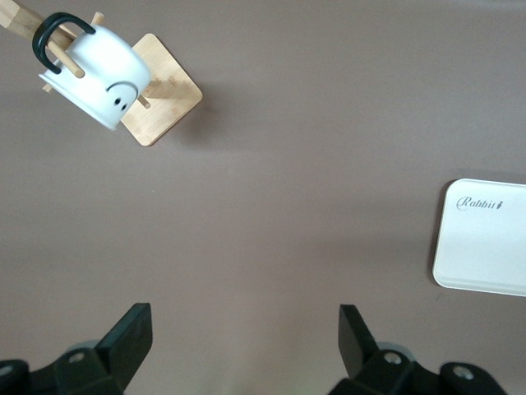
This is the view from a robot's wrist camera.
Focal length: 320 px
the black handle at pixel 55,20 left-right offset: 7.7 in left
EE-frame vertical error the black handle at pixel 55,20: 8.9 in up
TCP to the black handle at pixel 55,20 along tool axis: 6.5 in
